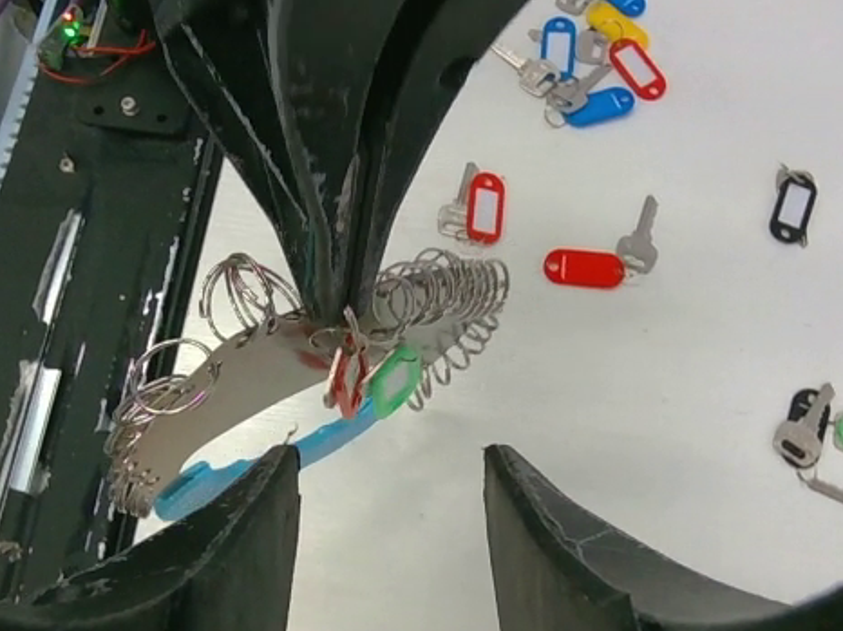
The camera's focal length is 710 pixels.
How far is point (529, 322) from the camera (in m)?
0.42
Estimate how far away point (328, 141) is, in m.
0.13
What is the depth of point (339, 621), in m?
0.37
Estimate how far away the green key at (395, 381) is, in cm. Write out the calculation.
Actual size ≈ 2.5 cm
Endpoints: (373, 407), (418, 356)
Size in the image = √((418 - 373)² + (407 - 356)²) = 68 px
Depth = focal length × actual size / size in the image = 710 × 2.5 / 68 = 26.1 cm
